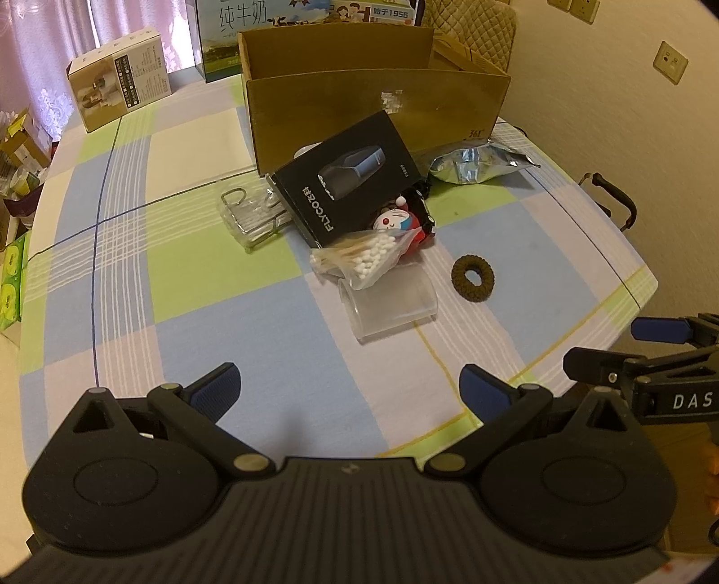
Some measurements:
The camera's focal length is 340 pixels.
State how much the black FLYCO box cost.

Can't tell from the photo

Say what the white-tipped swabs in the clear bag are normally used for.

Cleaning or applying things to small areas

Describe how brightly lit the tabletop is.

Fairly bright and evenly lit

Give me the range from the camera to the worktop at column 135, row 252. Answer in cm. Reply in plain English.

About 30.8 cm.

